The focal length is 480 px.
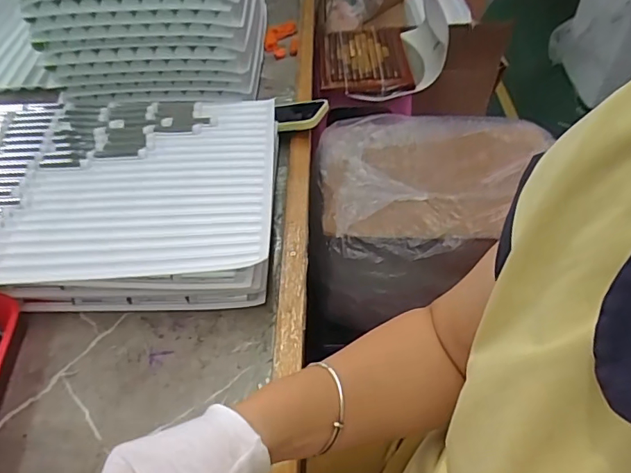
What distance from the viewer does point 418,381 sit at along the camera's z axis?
33.6cm

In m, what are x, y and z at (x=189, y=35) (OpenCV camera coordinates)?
(-0.185, -0.288, 0.734)

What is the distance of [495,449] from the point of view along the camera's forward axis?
0.770 feet

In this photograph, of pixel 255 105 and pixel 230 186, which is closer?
pixel 230 186

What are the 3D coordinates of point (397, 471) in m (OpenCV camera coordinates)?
(0.078, 0.225, 0.436)

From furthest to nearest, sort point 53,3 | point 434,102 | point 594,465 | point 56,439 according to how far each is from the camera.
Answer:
1. point 434,102
2. point 53,3
3. point 56,439
4. point 594,465

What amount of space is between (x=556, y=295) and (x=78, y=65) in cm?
76.6

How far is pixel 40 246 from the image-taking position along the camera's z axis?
1.622 ft

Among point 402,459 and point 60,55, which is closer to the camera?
point 402,459

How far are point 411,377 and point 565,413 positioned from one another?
0.140m

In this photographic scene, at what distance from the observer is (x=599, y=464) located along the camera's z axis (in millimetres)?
187

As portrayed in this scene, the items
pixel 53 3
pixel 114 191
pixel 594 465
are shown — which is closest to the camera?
pixel 594 465

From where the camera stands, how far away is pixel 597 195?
225mm

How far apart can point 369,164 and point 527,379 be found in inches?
34.65

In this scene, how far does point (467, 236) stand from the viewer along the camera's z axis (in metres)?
0.922

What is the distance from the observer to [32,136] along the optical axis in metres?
0.629

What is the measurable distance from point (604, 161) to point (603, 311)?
6.9cm

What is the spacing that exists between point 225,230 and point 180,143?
18.0cm

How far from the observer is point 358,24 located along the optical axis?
74.54 inches

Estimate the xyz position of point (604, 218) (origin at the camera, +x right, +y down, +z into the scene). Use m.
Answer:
(0.127, -0.007, 0.220)

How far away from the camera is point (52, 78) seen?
76.6cm

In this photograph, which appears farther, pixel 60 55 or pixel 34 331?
pixel 60 55

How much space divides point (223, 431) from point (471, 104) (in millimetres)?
1721
